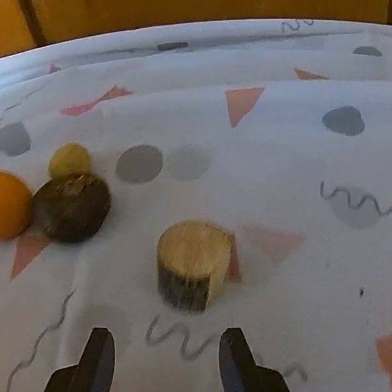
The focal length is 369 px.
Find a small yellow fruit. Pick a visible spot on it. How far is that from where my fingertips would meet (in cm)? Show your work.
Where the fingertips would meet: at (168, 340), depth: about 12.9 cm
Small yellow fruit: at (70, 160), depth: about 21.3 cm
Forward = object depth - fingertip depth = 21.3 - 12.9 = 8.4 cm
Right of the fingertips: about -5.8 cm
Down from the fingertips: about -8.3 cm
Total distance = sqrt(forward^2 + right^2 + down^2) = sqrt(8.4^2 + (-5.8)^2 + (-8.3)^2) = 13.2 cm
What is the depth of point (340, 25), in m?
0.29
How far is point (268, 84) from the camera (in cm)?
21.4
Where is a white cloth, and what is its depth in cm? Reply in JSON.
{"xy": [294, 158], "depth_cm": 20.8}
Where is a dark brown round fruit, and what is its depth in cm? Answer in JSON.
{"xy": [71, 208], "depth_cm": 18.3}
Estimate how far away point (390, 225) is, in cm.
16.8
